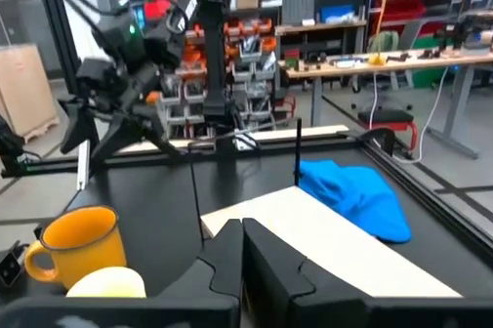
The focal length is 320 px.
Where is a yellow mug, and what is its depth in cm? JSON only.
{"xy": [94, 249], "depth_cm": 42.6}
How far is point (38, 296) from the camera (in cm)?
46.5
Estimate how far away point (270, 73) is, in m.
2.042
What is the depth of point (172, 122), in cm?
227.7
